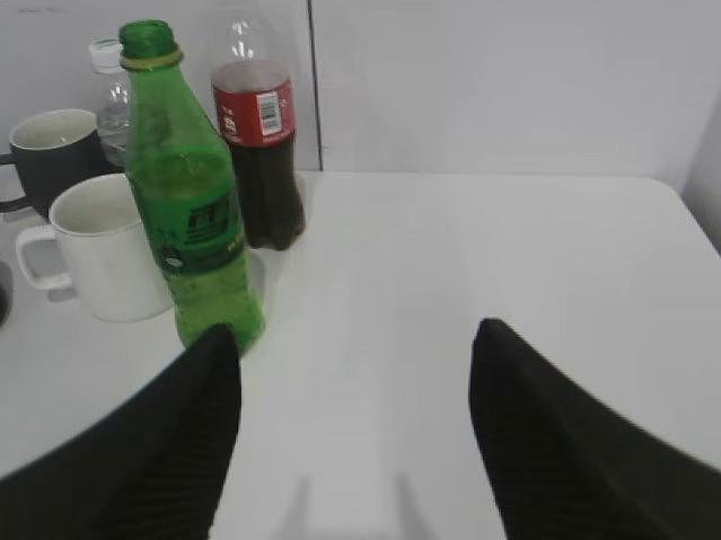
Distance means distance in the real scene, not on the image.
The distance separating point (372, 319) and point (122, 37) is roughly ten inches.
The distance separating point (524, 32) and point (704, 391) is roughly thirteen inches.
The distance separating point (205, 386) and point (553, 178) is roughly twenty-one inches.
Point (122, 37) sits eleven inches from the camera.
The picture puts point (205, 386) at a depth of four inches.
